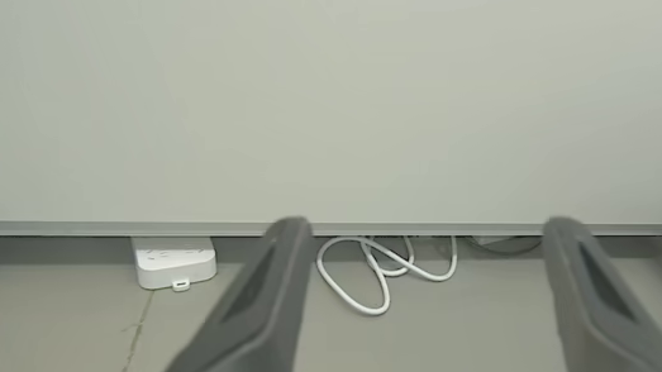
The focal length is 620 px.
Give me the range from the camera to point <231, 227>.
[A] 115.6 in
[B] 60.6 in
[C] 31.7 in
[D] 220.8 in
[C]
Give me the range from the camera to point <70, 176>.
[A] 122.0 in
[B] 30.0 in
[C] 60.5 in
[B]
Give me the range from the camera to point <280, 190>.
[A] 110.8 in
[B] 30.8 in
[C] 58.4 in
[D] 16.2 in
[B]
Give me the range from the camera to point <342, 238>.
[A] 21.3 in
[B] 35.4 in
[B]
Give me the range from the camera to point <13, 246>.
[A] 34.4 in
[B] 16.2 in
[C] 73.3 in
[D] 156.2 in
[A]
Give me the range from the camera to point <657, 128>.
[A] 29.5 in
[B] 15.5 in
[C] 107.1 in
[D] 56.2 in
[A]
